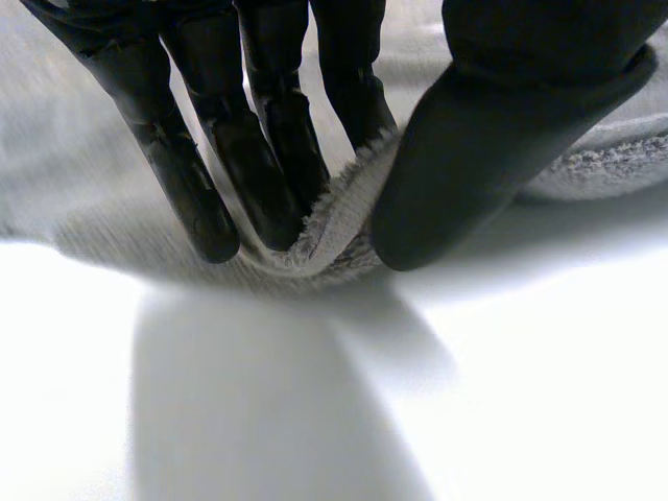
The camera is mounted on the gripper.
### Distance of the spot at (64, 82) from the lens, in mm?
567 millimeters

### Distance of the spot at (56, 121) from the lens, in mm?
582 millimeters

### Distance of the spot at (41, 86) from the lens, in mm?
559 millimeters

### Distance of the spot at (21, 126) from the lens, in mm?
568 millimeters

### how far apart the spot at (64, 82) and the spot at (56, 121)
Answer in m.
0.055 meters

